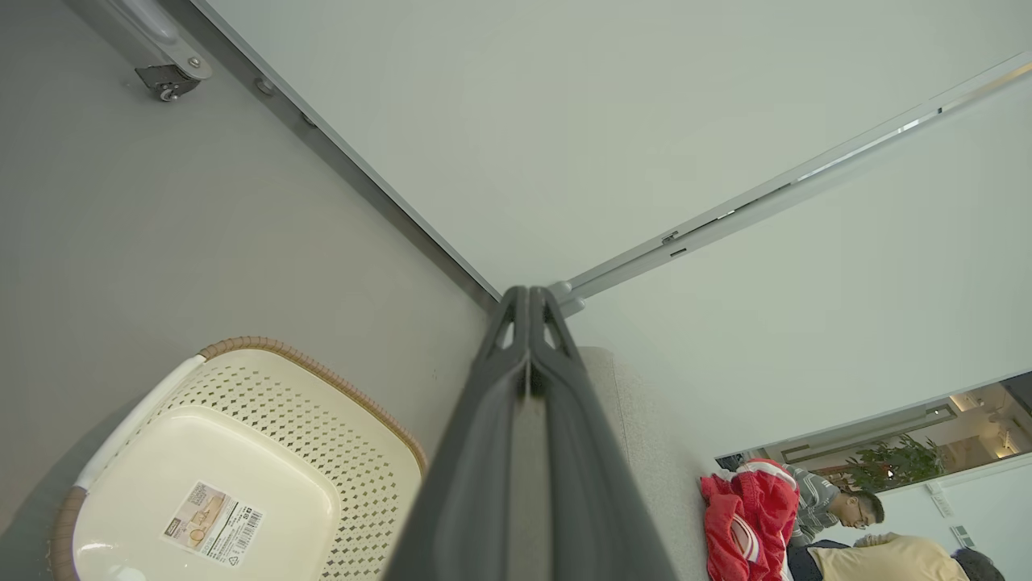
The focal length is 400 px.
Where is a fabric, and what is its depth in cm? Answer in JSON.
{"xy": [754, 499], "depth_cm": 55.6}
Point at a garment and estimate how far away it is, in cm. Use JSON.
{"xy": [818, 491], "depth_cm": 225.2}
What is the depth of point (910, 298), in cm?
89.3
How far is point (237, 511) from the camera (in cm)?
42.0
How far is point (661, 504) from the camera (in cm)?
50.8
